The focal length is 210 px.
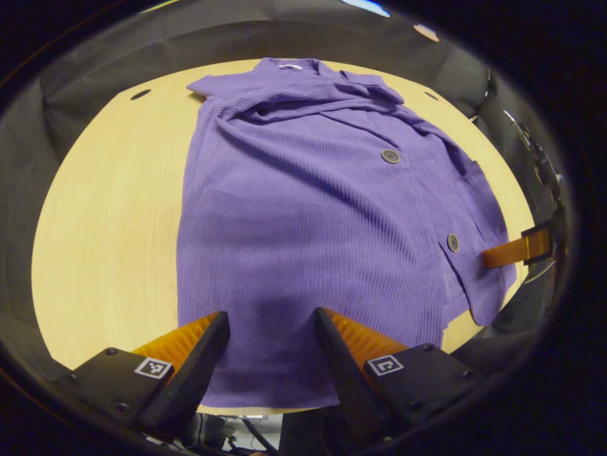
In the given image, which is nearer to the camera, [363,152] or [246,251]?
[246,251]

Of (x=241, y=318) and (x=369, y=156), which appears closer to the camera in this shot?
(x=241, y=318)

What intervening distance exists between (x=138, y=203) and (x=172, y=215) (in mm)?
53

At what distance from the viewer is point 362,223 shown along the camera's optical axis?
0.175 m

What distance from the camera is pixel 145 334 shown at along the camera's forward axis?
11.1cm

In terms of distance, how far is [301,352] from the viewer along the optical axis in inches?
5.17

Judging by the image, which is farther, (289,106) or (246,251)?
(289,106)

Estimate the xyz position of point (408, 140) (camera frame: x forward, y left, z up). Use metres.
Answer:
(0.238, -0.158, 0.141)

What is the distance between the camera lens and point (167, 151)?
0.190m

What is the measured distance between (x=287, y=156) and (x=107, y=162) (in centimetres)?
26.9

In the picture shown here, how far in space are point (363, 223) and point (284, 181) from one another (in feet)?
0.275

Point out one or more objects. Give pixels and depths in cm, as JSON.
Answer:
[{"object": "garment", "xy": [306, 240], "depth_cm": 16.7}, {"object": "wooden table", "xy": [110, 228], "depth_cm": 14.2}]

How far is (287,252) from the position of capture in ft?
0.530

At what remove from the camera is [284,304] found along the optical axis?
14.5 cm

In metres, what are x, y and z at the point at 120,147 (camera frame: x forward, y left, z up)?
(0.188, 0.269, 0.146)

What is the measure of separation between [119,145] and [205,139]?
0.576ft

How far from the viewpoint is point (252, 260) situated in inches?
6.11

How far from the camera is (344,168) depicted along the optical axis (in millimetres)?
197
